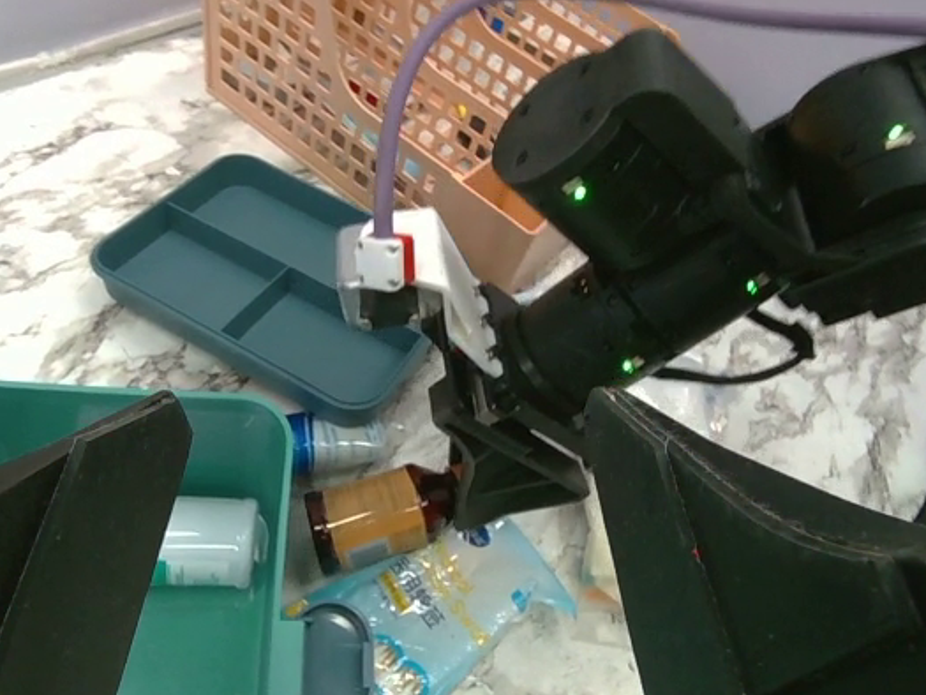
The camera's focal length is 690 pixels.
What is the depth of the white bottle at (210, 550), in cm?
33.7
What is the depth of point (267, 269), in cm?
47.0
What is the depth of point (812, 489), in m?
0.09
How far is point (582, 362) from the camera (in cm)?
28.8
